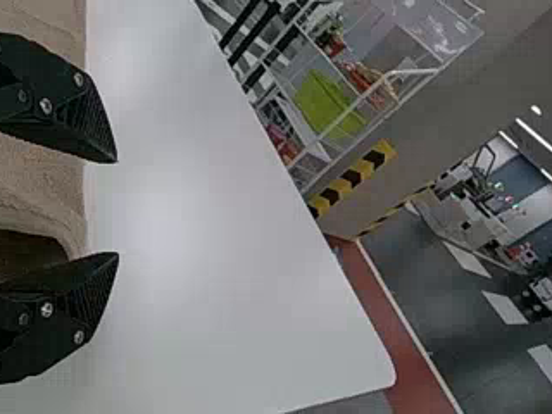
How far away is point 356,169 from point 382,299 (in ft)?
3.83

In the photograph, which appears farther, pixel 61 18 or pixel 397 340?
pixel 397 340

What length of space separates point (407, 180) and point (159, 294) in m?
2.67

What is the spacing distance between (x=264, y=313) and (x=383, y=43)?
2574 millimetres

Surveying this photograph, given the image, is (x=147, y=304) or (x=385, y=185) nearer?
(x=147, y=304)

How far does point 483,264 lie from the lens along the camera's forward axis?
297.35 inches

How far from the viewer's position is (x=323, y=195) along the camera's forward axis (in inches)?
100.71

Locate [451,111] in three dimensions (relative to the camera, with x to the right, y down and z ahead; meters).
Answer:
(1.037, -0.571, 2.297)

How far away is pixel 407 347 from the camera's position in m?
2.77

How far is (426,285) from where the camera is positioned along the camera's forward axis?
13.294ft

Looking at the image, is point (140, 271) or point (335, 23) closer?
point (140, 271)

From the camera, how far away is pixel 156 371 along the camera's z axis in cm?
27.0

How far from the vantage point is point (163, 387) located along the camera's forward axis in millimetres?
266

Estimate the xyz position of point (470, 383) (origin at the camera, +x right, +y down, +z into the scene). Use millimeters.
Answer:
(1549, 1420, 3105)

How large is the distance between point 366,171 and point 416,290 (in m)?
1.80

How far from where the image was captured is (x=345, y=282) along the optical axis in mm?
603

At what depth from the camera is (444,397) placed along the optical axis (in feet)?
8.70
